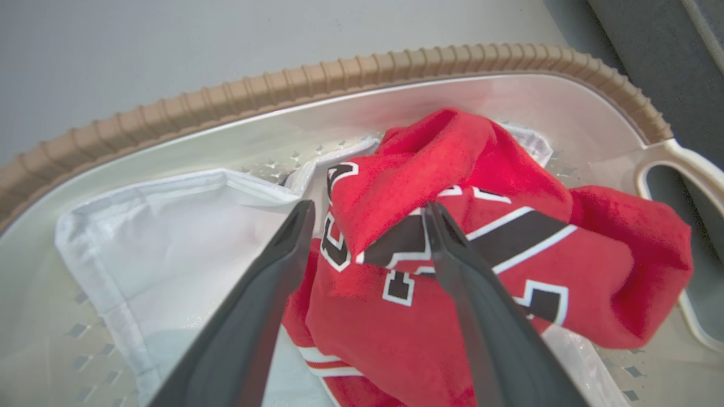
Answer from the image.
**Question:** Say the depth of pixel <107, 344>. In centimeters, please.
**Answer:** 11.5 cm

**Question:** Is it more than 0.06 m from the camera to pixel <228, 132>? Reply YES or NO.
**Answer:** YES

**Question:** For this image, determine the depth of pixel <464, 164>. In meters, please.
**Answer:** 0.113 m

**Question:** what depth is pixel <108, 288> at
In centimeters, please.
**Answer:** 10.7 cm

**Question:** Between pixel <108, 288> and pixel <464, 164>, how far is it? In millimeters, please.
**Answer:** 153 mm

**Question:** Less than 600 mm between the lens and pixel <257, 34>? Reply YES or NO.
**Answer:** YES

